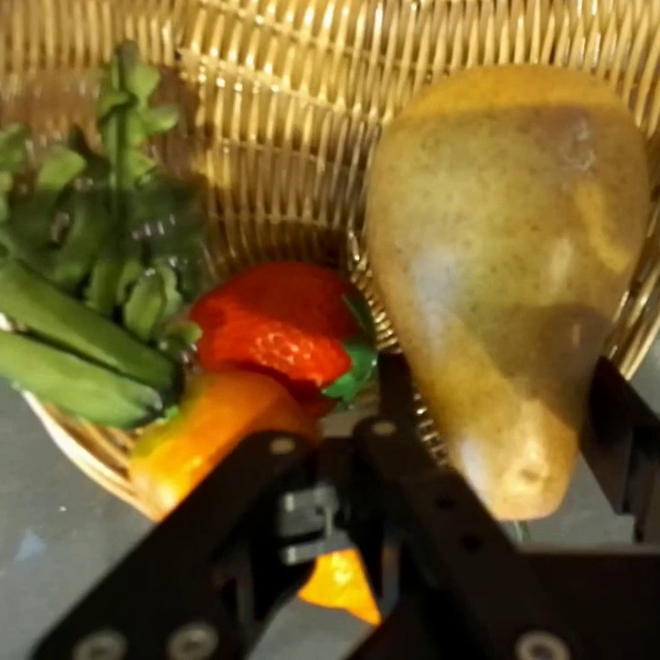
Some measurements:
Answer true or false: the yellow-brown pear near column 514, row 212 is to the right of the carrot near column 219, row 426.
True
A robot computes the horizontal offset from the yellow-brown pear near column 514, row 212 to the red fruit near column 280, row 321 in image pixels, with x increasing rightward. Is that offset positive or negative?
Negative
